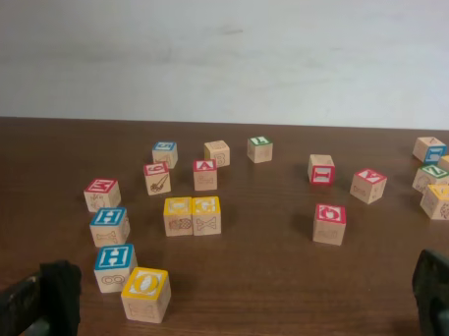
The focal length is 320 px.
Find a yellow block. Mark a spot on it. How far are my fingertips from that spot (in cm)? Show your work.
Where the fingertips would meet: pixel (233, 275), depth ≈ 9.5 cm
Yellow block: pixel (145, 281), depth ≈ 26.2 cm
Forward = object depth − fingertip depth = 26.2 − 9.5 = 16.7 cm
Right of the fingertips ≈ -7.4 cm
Down from the fingertips ≈ 6.4 cm
Straight-line distance = √(forward² + right² + down²) = √(16.7² + (-7.4)² + 6.4²) = 19.4 cm
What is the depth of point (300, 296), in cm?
28.8
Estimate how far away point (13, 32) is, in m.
0.595
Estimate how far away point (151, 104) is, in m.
0.645
